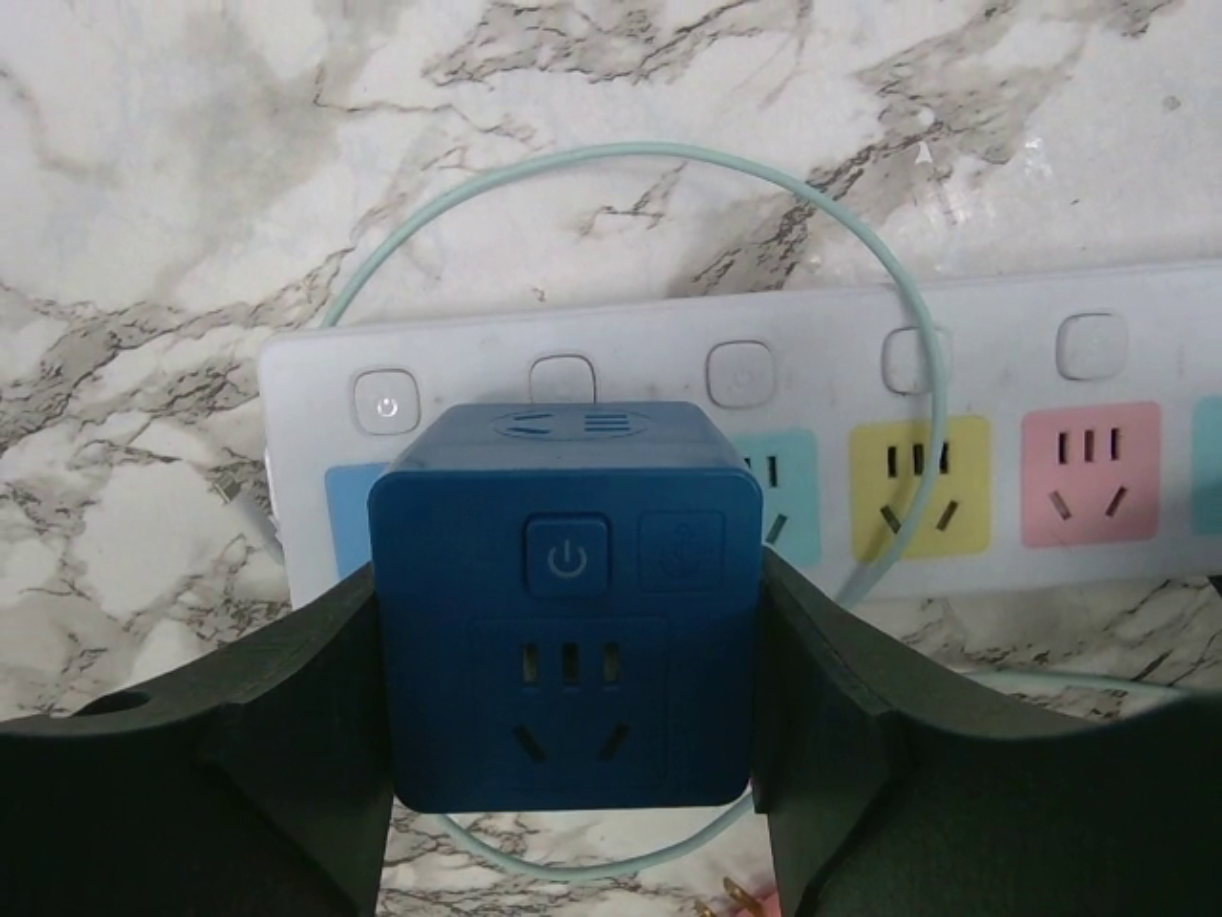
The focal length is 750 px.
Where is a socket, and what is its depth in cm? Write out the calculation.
Position in the image: (888, 453)
Endpoints: (852, 490), (989, 485)
Span in pixels = sqrt((989 - 852)**2 + (490 - 485)**2) = 137 px
True span ~ 3.6 cm
Depth = focal length * true span / span in pixels = 750 * 3.6 / 137 = 19.7 cm
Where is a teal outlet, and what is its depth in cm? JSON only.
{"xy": [783, 459], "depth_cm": 18.9}
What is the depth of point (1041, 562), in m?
0.196
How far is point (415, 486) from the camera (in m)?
0.110
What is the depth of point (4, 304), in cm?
21.7
